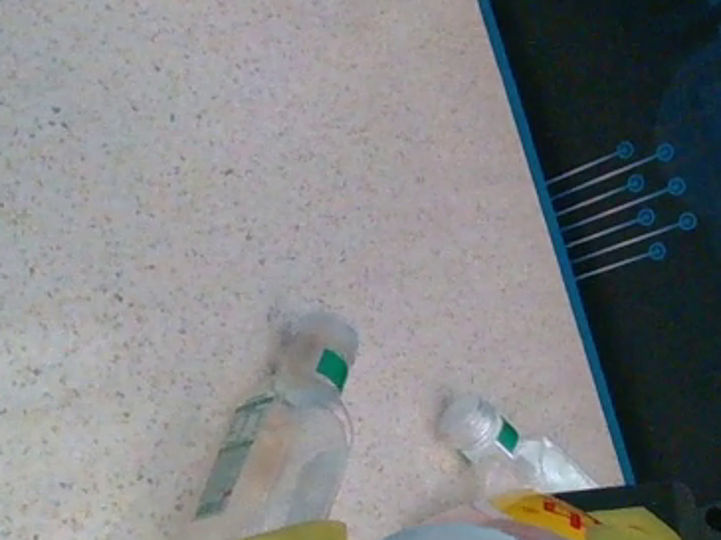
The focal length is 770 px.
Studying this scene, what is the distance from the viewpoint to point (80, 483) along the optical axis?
1.236 feet

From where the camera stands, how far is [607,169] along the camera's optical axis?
0.786 m

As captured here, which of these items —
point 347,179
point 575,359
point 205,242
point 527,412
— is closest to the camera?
point 205,242

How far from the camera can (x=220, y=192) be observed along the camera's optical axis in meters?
0.494

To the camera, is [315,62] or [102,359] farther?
[315,62]

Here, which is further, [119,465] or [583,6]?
[583,6]

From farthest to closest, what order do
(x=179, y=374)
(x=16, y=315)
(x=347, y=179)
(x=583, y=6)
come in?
(x=583, y=6) > (x=347, y=179) > (x=179, y=374) > (x=16, y=315)

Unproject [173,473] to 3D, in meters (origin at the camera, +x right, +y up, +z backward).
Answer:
(-0.096, -0.106, -0.412)

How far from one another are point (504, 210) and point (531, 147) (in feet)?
0.447

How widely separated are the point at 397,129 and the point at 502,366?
220mm

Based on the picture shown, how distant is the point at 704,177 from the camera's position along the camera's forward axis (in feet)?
2.351

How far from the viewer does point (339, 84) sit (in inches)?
24.18

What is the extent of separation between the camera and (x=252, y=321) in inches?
18.89

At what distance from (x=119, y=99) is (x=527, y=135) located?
0.495m

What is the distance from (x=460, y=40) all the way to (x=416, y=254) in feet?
0.911

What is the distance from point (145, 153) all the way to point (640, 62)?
1.706 ft

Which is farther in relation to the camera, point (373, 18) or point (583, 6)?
point (583, 6)

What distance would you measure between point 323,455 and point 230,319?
0.106 metres

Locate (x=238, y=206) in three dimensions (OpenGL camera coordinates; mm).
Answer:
(-75, 40, -501)

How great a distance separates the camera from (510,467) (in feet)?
1.839

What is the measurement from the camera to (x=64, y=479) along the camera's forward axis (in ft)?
1.222

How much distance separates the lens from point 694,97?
2.364ft

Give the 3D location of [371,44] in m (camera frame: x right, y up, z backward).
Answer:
(0.011, 0.191, -0.662)
